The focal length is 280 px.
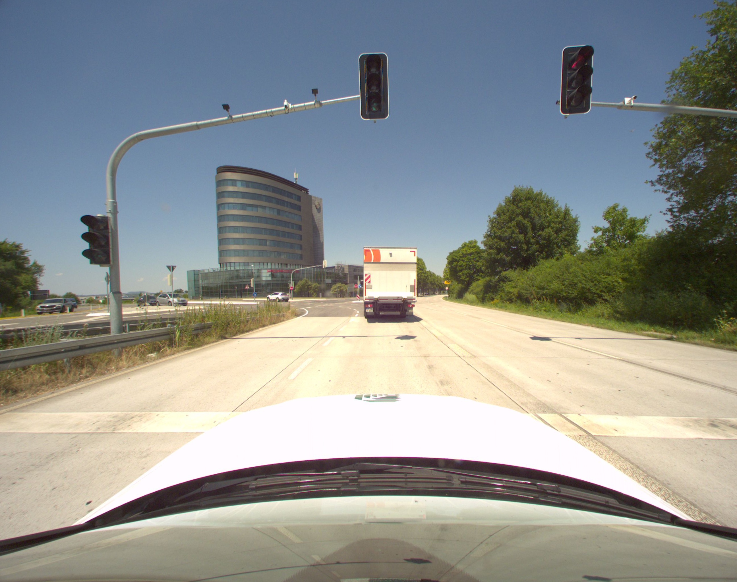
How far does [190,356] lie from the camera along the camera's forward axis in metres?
6.76

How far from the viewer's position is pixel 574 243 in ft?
97.5

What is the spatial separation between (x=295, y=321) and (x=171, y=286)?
71.0 feet

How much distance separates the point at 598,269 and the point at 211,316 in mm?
20671

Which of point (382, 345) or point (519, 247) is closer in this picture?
point (382, 345)

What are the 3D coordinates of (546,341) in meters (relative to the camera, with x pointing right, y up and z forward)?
(5.22, -1.56, 8.35)

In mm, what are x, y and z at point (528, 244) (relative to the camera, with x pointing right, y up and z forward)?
(17280, 4902, 30741)

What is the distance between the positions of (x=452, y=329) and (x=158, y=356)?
9309mm

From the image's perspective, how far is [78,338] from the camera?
19.9ft

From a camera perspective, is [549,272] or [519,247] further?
[519,247]

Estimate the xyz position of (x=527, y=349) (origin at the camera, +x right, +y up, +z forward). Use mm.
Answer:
(4052, -1553, 7266)

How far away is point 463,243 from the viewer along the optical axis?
55199 millimetres

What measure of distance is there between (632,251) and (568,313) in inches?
203

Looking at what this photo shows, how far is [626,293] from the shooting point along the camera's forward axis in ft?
44.8

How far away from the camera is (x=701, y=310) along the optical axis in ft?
34.9

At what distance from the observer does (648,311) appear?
12.8 metres

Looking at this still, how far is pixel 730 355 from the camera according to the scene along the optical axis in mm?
6754

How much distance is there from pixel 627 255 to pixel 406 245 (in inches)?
556

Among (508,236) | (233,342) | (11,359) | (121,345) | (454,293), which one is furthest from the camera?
(454,293)

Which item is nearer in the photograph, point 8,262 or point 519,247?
point 519,247

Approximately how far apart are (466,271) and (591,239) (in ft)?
105

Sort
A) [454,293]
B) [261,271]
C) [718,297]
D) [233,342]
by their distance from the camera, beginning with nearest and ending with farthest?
1. [233,342]
2. [718,297]
3. [454,293]
4. [261,271]

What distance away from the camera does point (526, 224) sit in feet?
98.1
